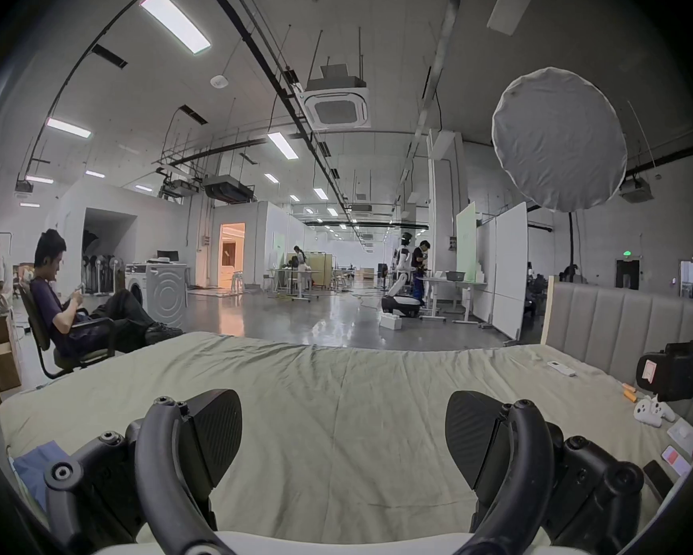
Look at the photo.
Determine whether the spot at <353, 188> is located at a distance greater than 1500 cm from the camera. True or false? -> false
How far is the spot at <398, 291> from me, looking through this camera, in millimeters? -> 4221 mm from the camera.
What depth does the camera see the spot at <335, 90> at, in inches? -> Roughly 96.2 in.
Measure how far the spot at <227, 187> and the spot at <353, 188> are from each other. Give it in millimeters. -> Around 4465 mm, point to point.
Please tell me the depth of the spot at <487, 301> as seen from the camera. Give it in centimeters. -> The camera is 335.8 cm from the spot at <487, 301>.
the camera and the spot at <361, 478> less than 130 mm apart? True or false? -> false
